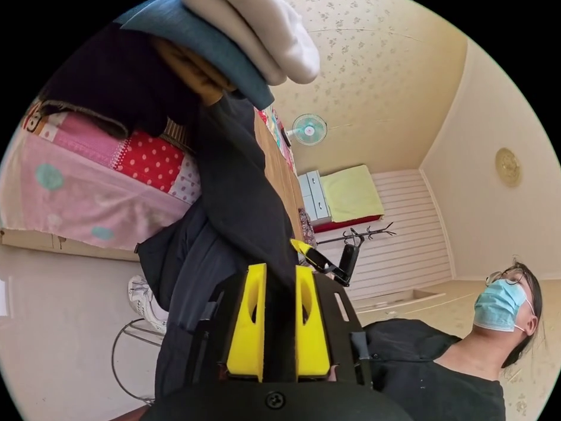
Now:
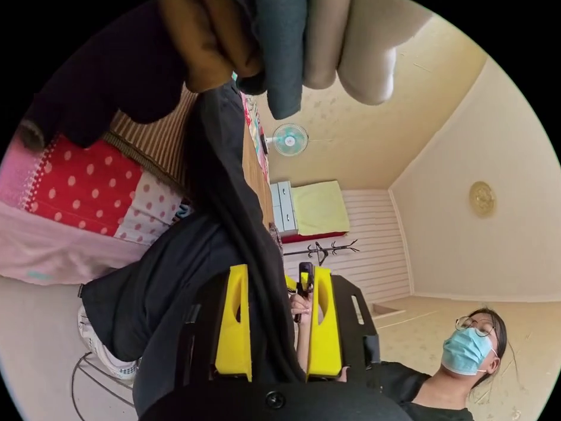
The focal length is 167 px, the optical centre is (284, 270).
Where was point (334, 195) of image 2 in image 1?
[364, 179]
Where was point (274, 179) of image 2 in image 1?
[301, 169]
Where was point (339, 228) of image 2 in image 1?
[373, 212]
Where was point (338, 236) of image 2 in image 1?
[373, 220]
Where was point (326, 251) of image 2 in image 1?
[362, 236]
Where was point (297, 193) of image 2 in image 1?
[327, 181]
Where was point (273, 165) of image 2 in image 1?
[298, 156]
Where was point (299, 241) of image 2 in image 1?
[333, 228]
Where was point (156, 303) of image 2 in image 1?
[193, 230]
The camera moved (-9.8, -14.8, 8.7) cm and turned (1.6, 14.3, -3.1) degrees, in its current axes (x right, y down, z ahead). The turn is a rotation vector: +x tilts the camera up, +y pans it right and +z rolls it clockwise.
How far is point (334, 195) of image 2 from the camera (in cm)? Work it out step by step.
In image 1: (364, 179)
Lens distortion: too large to triangulate
Depth by eye ~ 348.7 cm
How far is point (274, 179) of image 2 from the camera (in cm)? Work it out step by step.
In image 1: (301, 169)
Lens distortion: too large to triangulate
Depth by eye ~ 322.5 cm
